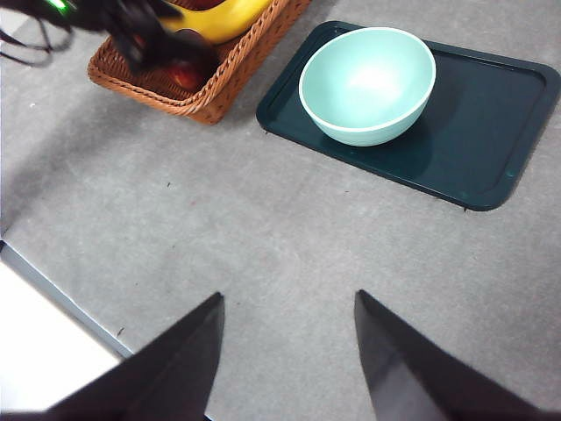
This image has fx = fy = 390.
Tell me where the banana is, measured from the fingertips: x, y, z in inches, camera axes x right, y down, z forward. [-2.8, -10.0, 13.7]
